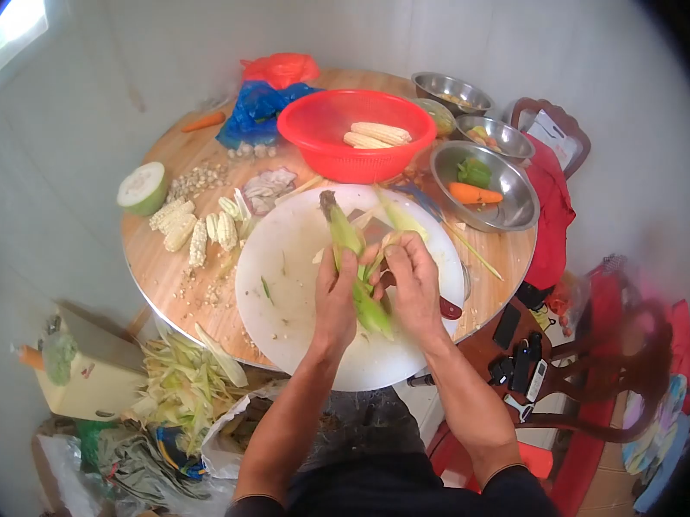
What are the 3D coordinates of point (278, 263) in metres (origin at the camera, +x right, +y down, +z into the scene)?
(-0.120, 0.009, 0.473)

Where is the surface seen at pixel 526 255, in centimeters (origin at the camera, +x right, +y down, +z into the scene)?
(45.0, -0.9, 54.5)

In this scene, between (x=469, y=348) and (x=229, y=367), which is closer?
(x=229, y=367)

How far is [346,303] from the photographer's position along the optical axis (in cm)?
31.5

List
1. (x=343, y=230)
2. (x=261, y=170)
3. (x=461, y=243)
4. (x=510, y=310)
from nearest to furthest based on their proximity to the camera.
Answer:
(x=343, y=230) < (x=461, y=243) < (x=261, y=170) < (x=510, y=310)

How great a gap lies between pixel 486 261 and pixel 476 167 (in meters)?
0.266

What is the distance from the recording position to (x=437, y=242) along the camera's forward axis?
1.657ft

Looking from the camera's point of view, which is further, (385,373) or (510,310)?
(510,310)

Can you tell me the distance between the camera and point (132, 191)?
512 mm

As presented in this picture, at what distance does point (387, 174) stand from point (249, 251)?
1.144ft

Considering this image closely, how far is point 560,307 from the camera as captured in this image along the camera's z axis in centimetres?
113.8

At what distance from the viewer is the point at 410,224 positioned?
0.514 meters

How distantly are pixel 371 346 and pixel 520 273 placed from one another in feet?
1.301

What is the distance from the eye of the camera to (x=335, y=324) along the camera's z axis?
31.2cm

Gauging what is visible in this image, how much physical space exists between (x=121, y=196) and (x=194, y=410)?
2.196 feet

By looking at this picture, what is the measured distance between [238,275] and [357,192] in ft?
1.001

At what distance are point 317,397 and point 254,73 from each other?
1.168 m

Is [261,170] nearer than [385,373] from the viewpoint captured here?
No

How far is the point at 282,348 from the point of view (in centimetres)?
39.9

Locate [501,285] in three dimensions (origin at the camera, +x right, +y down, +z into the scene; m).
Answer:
(0.342, 0.055, 0.502)

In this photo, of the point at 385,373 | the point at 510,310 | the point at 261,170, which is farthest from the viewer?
the point at 510,310

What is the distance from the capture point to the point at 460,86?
0.846 meters

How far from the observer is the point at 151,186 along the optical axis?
51.9 cm
